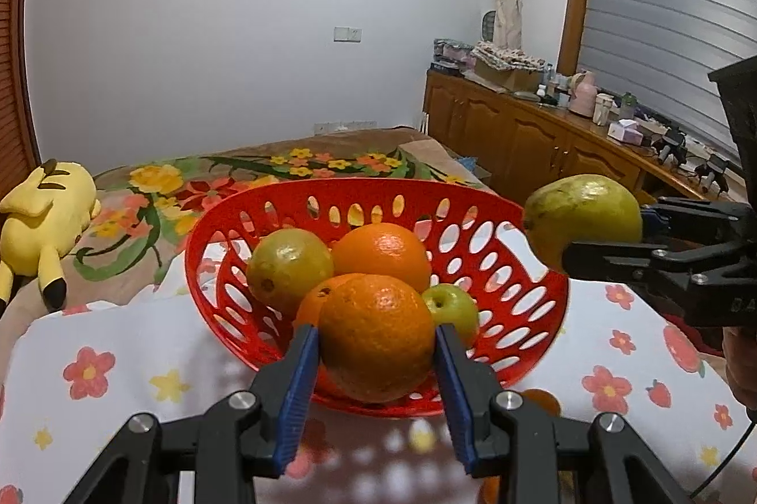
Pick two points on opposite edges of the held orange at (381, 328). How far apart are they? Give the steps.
Physical size ≈ 4.1 cm
Endpoints: (323, 364), (424, 302)
Size in the image = √((424 - 323)² + (364 - 302)²) = 119 px
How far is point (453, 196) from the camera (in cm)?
31.0
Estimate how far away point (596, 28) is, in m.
1.41
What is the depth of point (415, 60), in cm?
208.6
